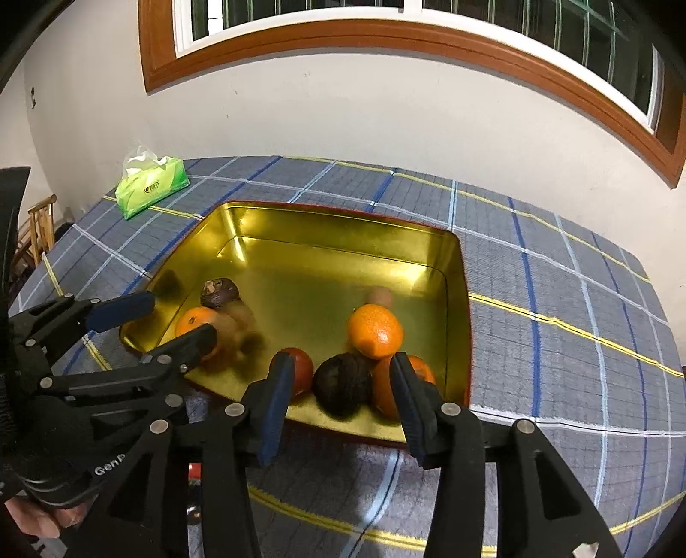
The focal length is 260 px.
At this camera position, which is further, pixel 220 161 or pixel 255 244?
pixel 220 161

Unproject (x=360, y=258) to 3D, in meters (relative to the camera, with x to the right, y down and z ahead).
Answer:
(0.018, -0.032, 0.256)

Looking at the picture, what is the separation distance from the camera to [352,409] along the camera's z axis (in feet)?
0.497

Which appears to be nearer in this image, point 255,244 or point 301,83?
point 255,244

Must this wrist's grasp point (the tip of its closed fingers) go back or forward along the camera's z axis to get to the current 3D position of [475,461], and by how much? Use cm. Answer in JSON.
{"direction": "back", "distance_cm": 7.8}

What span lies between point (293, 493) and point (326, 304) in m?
0.151

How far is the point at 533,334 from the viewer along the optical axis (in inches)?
7.84

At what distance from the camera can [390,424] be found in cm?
15.7

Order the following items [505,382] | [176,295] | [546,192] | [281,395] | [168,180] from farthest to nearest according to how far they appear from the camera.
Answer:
[546,192]
[168,180]
[176,295]
[505,382]
[281,395]

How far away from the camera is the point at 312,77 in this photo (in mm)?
416

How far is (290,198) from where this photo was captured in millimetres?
339

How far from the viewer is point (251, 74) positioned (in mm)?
428

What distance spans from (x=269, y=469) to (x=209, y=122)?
2.520 ft

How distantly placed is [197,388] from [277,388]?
0.233 feet

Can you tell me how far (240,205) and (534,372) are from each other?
31.8cm

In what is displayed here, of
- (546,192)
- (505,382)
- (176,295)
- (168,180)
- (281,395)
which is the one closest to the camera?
(281,395)

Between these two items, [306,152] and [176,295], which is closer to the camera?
[176,295]

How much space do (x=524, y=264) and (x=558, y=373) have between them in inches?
5.57

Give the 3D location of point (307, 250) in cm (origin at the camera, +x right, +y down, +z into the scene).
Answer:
(-3.5, -4.2, 26.3)

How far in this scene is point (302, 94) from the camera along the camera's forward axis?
0.450 m

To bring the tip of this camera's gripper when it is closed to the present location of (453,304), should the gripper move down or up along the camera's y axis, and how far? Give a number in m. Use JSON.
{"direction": "up", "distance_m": 0.026}

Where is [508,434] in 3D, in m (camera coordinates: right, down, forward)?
(0.054, 0.046, 0.063)

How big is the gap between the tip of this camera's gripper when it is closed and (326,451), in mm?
67

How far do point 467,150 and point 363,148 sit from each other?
22.3 cm

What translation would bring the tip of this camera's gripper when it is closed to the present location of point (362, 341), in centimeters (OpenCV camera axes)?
(1.2, -0.3, 4.3)

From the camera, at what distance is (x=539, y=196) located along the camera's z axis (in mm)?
436

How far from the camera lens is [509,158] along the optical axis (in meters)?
0.411
